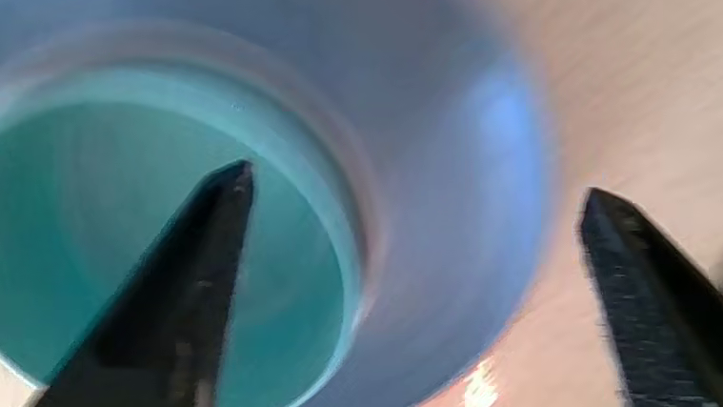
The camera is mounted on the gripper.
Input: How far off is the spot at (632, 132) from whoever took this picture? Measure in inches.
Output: About 9.5 inches
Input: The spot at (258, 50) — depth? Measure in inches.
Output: About 8.8 inches
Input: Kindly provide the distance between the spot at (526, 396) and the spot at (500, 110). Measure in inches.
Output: About 5.3 inches
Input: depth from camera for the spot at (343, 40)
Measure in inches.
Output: About 8.7 inches
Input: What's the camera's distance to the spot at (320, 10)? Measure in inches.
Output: About 8.6 inches
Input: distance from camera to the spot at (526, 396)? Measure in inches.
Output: About 11.1 inches
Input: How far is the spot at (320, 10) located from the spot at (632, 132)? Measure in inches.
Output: About 5.1 inches
